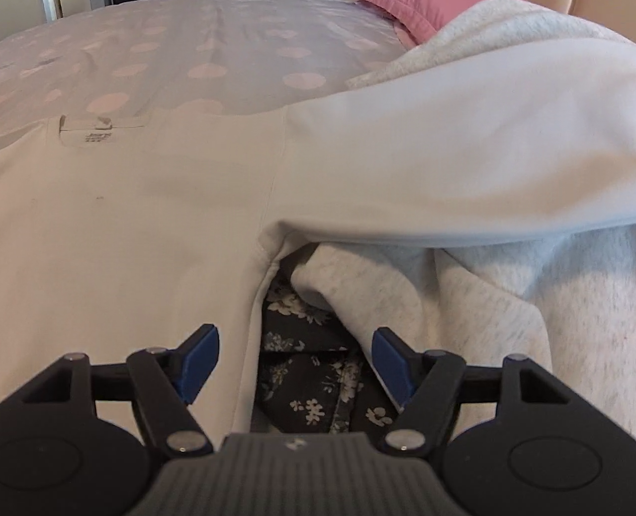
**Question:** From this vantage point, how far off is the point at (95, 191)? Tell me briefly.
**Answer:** 345 millimetres or so.

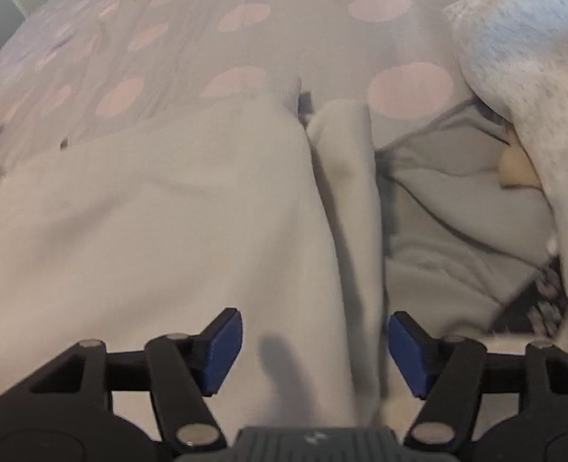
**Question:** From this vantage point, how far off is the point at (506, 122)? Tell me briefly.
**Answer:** 242 millimetres or so.

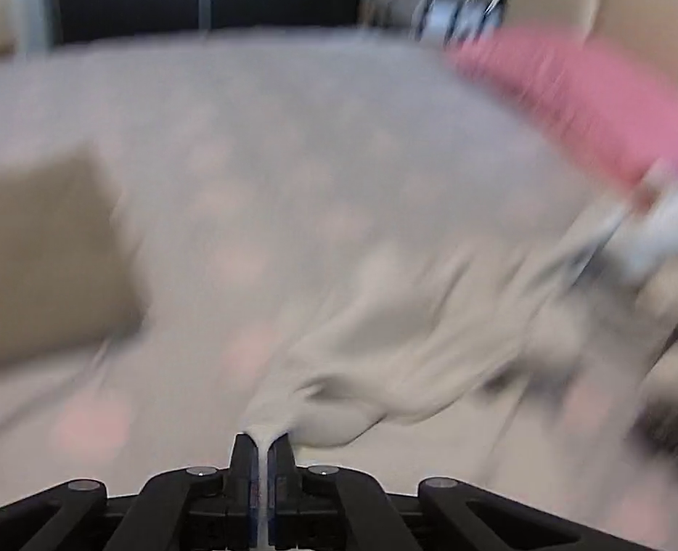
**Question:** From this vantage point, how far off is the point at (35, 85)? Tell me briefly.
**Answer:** 1085 millimetres or so.

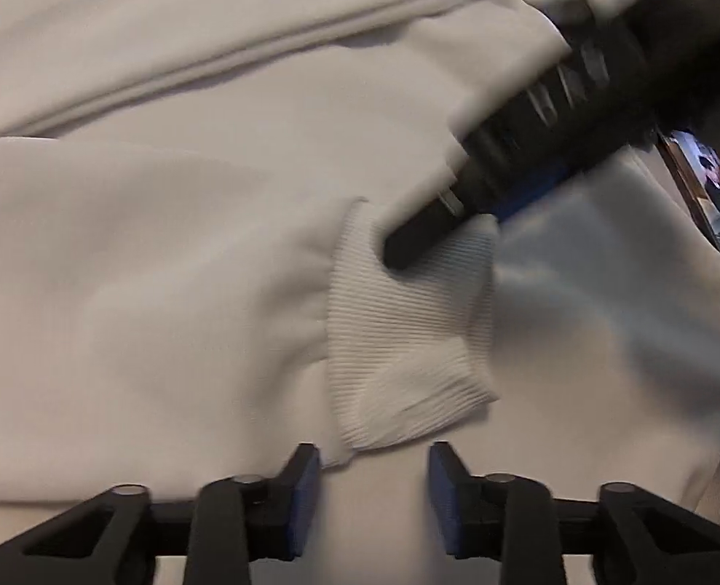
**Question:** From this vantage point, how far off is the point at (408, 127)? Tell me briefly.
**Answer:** 278 millimetres or so.

